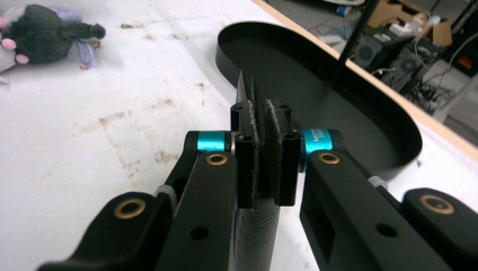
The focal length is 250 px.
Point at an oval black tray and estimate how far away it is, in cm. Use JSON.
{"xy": [343, 104], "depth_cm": 33.1}
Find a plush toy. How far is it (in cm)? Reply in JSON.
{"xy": [42, 29], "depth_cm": 25.0}
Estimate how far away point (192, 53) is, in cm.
34.8
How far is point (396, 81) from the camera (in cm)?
146.7
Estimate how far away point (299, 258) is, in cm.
18.7
